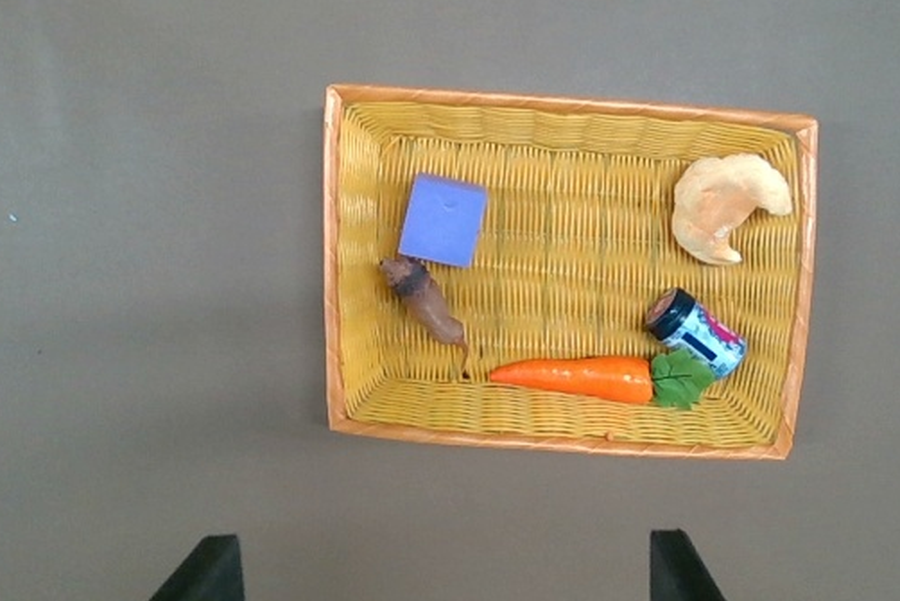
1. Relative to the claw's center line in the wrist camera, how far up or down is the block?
That's 8.0 cm up, gripper frame.
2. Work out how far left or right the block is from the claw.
My estimate is 2.5 cm to the left.
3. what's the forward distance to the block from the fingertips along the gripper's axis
Approximately 40.3 cm.
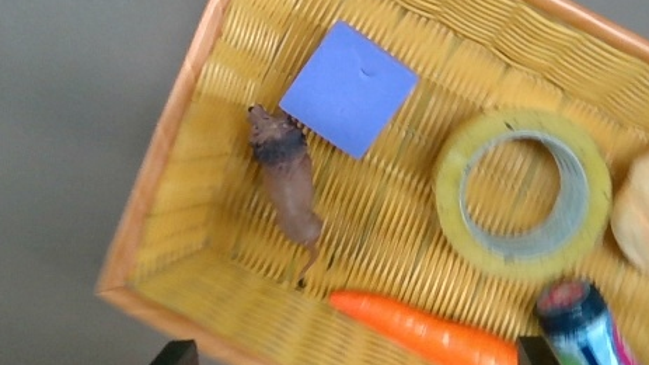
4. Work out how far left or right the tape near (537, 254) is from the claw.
My estimate is 10.4 cm to the right.
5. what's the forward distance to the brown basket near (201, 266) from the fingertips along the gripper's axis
Approximately 20.1 cm.
